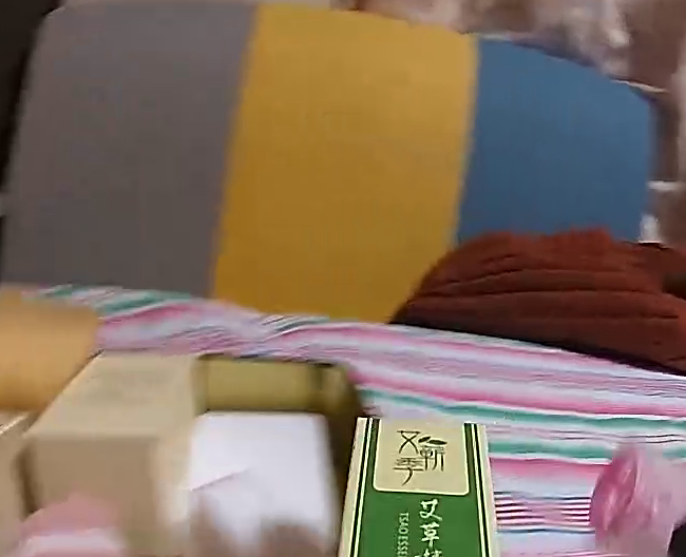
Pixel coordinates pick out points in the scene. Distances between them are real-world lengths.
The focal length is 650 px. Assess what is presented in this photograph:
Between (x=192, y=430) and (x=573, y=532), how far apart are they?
0.194 metres

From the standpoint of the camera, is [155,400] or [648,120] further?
[648,120]

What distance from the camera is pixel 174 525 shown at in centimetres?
21.3

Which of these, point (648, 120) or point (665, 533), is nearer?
point (665, 533)

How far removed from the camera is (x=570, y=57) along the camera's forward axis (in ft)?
3.896

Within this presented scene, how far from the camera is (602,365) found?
0.551 metres

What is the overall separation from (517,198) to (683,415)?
2.144ft

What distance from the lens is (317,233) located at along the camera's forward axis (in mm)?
1040

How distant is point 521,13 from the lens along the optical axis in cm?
116.0

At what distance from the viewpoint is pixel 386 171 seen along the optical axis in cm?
104.7

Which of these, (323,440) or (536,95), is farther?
(536,95)

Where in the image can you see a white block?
[259, 485]

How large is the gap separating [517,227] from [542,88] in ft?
0.879

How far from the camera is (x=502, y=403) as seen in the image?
17.00 inches

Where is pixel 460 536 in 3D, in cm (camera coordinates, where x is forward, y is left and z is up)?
(11.1, -2.2, -4.7)

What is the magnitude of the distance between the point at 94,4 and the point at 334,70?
44.1cm

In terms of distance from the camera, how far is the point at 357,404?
288mm

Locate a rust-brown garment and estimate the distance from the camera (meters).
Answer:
(649,319), 0.551 meters

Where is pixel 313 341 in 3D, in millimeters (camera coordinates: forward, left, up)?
(479, 21, -46)
